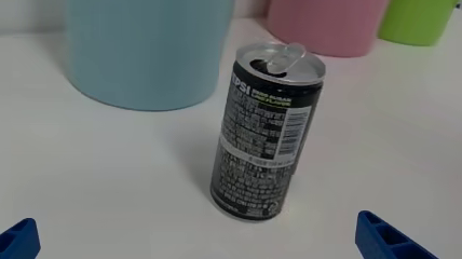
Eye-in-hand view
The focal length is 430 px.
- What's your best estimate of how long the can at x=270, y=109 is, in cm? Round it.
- Approx. 11 centimetres
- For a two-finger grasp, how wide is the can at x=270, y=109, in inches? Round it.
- Approx. 2 inches
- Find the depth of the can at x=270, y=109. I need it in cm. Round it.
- Approx. 23 centimetres
